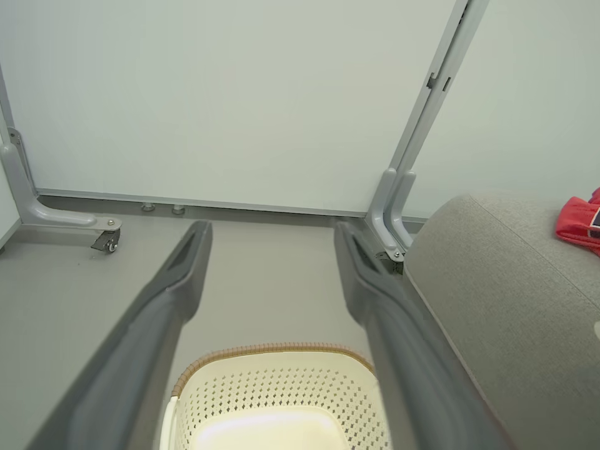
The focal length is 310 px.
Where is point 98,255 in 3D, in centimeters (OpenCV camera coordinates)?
(-48.1, 7.4, 68.4)

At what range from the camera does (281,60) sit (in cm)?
66.3

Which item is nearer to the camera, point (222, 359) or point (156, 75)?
point (222, 359)

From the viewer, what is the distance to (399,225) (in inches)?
38.45

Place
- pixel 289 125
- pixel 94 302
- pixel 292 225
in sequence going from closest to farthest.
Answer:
pixel 94 302 → pixel 289 125 → pixel 292 225

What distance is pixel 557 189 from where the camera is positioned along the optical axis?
1.107 metres

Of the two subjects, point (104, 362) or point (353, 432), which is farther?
point (353, 432)

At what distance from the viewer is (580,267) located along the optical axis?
459mm

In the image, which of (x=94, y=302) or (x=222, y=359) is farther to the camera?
(x=94, y=302)

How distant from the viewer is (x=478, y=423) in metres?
0.054

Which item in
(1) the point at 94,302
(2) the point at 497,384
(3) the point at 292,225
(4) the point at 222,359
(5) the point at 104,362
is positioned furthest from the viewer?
(3) the point at 292,225

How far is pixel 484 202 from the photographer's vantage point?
0.610 metres

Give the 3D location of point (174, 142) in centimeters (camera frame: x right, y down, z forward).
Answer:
(-30.5, -20.3, 71.4)

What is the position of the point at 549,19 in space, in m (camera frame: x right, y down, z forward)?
(0.601, -0.494, 0.756)

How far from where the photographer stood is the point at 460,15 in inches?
27.83

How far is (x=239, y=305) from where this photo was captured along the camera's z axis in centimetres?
67.9

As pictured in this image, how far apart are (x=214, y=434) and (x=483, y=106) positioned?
97.7 cm

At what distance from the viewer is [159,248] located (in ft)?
2.468

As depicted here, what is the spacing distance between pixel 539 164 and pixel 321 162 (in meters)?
0.716

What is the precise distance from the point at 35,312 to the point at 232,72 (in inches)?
25.11

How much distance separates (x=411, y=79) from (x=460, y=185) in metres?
0.406

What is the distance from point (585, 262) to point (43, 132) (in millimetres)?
1035

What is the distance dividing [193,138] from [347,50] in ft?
1.334
